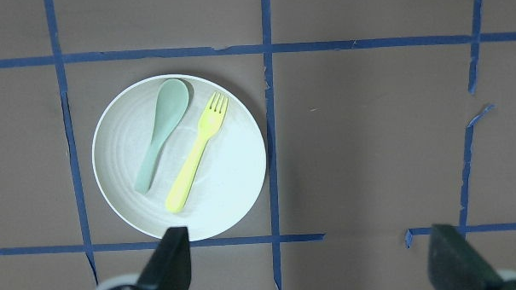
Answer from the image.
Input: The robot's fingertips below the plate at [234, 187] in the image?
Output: yes
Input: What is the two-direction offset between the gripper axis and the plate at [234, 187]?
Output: 7 centimetres left, 9 centimetres down
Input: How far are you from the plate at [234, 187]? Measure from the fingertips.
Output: 34 centimetres
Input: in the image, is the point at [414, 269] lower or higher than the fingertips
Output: lower
